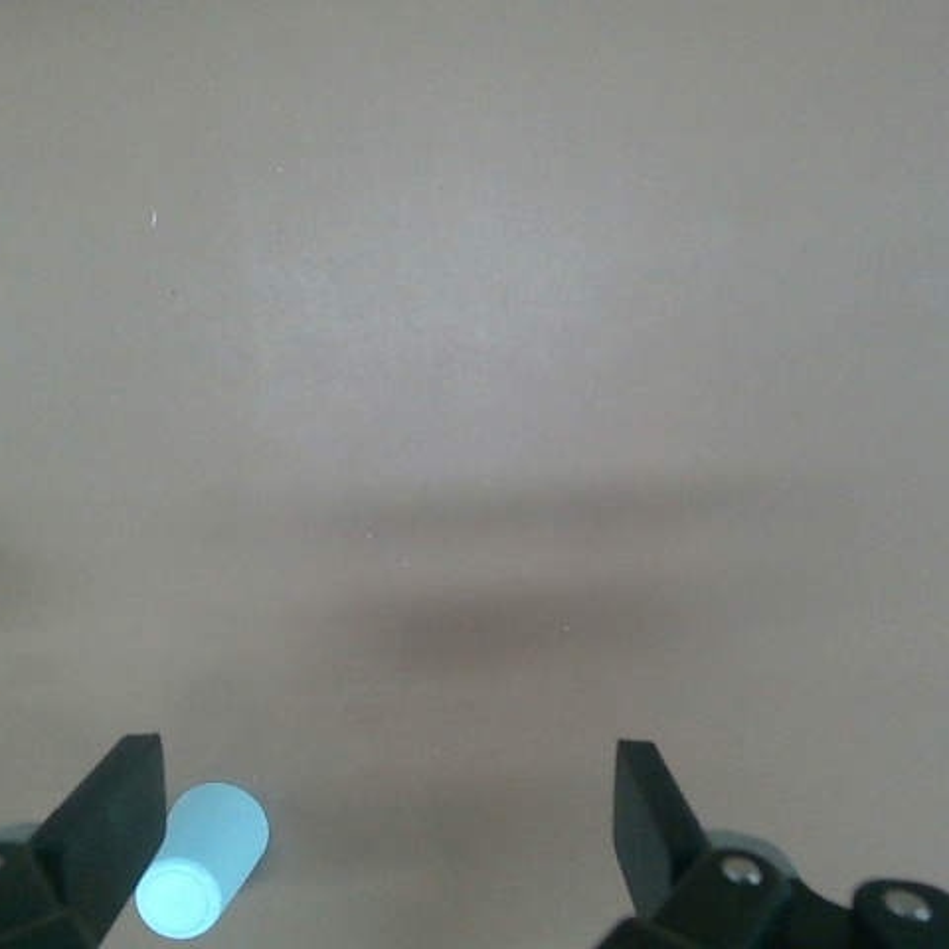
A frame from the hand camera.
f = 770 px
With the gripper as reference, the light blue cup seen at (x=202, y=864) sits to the left.
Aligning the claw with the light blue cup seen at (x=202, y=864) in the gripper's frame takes 14.3 cm to the left and 22.4 cm down.
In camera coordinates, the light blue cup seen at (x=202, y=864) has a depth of 48.6 cm.
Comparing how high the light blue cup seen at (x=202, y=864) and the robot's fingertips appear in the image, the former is lower.
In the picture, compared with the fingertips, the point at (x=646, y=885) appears lower.
